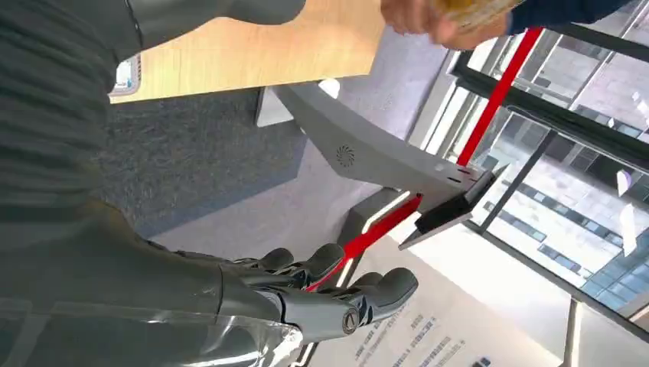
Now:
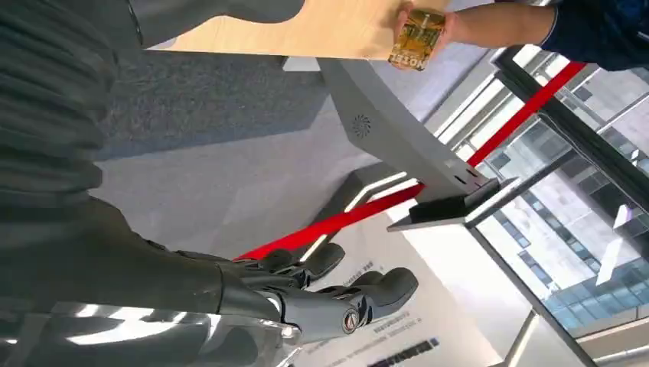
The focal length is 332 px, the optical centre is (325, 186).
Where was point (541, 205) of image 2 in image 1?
[542, 195]
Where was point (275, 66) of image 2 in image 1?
[249, 125]
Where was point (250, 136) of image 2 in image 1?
[242, 198]
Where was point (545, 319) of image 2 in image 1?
[591, 307]
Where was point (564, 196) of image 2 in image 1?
[560, 181]
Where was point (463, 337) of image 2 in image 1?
[512, 347]
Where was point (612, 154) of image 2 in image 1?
[589, 124]
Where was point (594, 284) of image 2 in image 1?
[623, 259]
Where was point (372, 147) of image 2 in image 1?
[362, 174]
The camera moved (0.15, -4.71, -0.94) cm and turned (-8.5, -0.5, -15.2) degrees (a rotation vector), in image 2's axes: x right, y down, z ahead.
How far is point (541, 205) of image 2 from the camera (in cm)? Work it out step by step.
In image 1: (542, 195)
Lens distortion: small
With the camera's turn undone = (542, 195) rotated by (8.5, 0.5, 15.2) degrees = (541, 203)
Disparity in y = 203 - 205 = -2 px, too small to triangulate
Depth by eye: about 358.5 cm
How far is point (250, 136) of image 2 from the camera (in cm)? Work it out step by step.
In image 1: (242, 198)
Lens distortion: small
With the camera's turn undone = (242, 198) rotated by (8.5, 0.5, 15.2) degrees = (250, 127)
Disparity in y = 127 - 136 = -9 px, too small to triangulate
Depth by eye: about 193.0 cm
